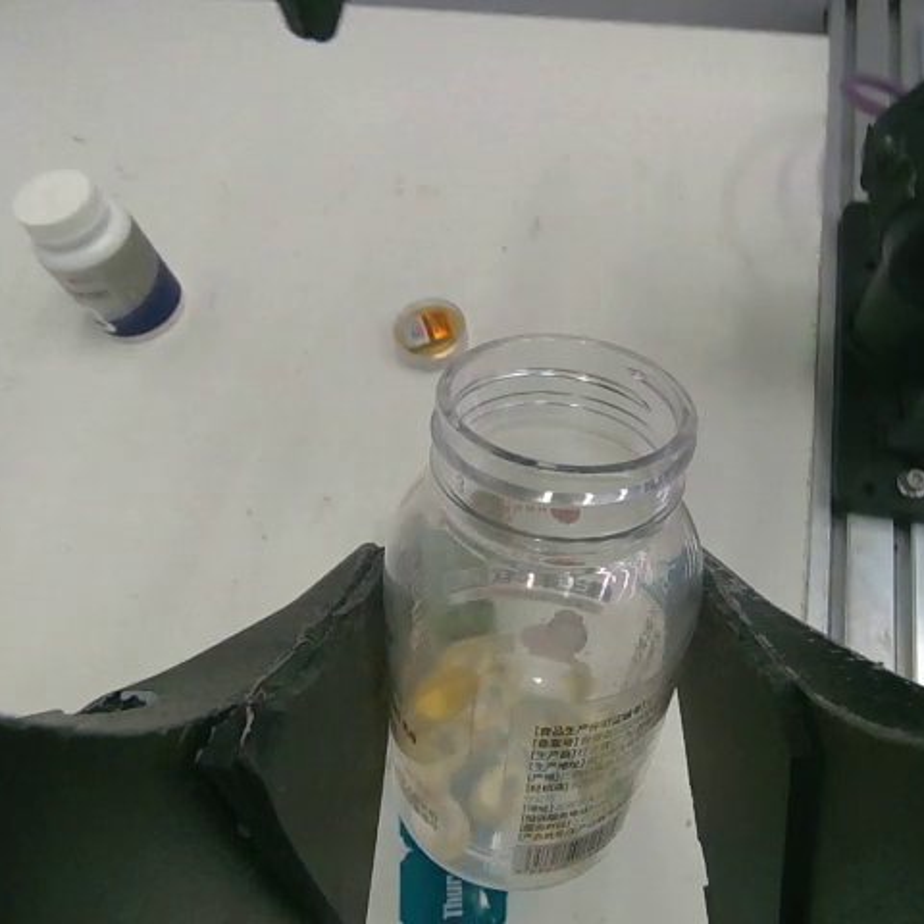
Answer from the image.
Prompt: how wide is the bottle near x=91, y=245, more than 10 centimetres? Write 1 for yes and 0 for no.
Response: 0

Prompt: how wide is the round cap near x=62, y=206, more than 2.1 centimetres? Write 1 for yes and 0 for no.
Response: 1

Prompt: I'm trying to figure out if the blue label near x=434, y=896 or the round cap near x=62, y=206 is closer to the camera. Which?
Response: the blue label

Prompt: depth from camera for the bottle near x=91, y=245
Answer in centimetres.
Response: 37.4 centimetres

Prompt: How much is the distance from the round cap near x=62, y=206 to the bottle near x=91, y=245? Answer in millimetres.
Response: 21 millimetres

